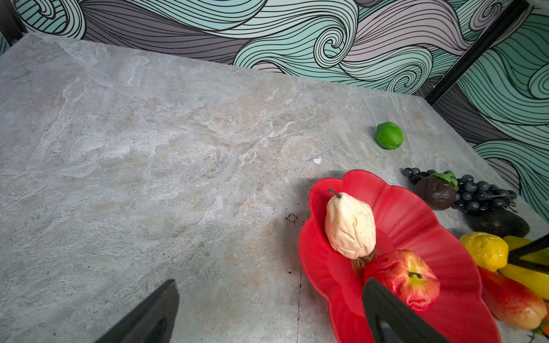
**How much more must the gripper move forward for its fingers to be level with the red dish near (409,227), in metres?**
0.179 metres

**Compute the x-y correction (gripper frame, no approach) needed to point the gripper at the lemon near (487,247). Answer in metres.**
right 0.340 metres and down 0.138 metres

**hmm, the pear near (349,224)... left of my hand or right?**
right

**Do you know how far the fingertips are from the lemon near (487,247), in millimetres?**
399 millimetres

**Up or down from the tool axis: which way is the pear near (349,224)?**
down

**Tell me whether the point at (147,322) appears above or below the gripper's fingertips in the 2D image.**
below

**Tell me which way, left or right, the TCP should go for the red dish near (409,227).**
right

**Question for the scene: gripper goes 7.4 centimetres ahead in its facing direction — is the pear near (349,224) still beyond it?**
yep

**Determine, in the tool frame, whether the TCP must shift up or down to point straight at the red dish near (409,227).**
down

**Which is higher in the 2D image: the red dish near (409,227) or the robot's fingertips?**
the red dish near (409,227)

